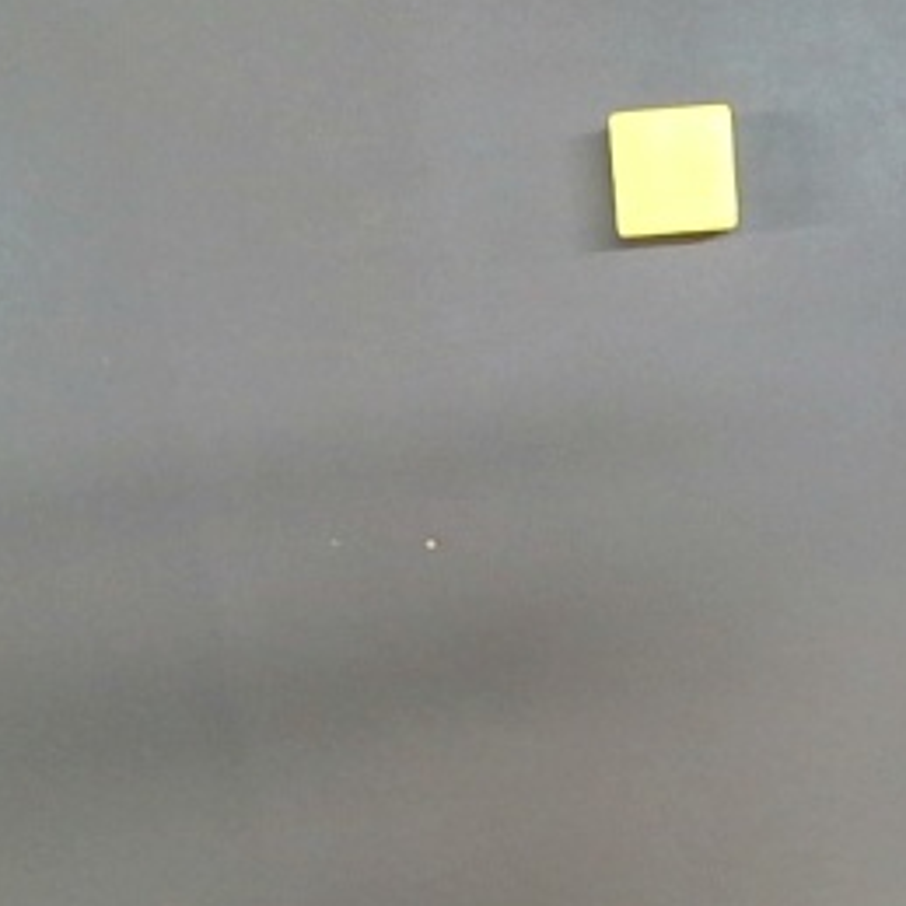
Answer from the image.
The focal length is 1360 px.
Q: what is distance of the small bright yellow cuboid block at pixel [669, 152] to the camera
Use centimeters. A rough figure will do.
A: The depth is 55 cm.
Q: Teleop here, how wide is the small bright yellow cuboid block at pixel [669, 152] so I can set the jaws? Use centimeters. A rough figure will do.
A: Just about 5 cm.
